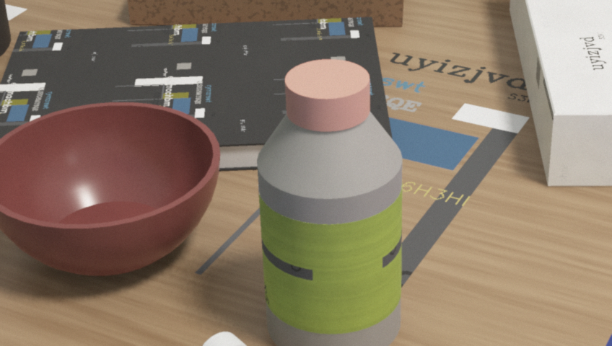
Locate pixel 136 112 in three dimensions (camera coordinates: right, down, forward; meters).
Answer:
(-0.077, -0.028, 0.574)

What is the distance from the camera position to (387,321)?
48.5 cm

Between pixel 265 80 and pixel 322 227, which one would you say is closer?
pixel 322 227

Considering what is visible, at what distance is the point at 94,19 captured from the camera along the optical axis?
0.76m

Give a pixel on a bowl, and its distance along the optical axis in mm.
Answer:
[106,185], 579 mm

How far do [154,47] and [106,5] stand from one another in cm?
10.0

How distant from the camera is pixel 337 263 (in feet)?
1.50

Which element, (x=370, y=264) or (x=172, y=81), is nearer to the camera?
(x=370, y=264)

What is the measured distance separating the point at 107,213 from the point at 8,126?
0.278 ft

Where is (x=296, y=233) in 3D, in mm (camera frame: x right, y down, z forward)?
(-4, 22, 455)

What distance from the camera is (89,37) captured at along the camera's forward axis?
70.1 centimetres

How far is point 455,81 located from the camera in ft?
2.21

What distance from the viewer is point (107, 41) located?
0.70 meters

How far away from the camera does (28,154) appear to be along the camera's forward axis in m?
0.56

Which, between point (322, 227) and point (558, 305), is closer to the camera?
point (322, 227)

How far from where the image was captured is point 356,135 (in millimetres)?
446

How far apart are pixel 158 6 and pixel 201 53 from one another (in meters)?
0.07

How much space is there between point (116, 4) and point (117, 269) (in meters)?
0.30
